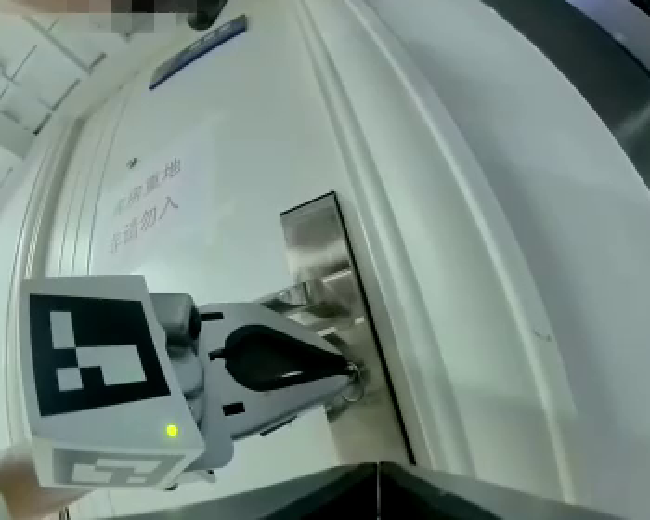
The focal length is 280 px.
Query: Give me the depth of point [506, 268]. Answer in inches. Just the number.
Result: 7.0
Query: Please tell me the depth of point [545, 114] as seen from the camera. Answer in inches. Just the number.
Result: 9.8
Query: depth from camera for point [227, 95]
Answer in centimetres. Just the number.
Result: 49.8
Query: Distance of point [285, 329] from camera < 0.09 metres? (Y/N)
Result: N
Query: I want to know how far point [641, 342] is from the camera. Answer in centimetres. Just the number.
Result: 13.7
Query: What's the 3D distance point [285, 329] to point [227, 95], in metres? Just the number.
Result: 0.479
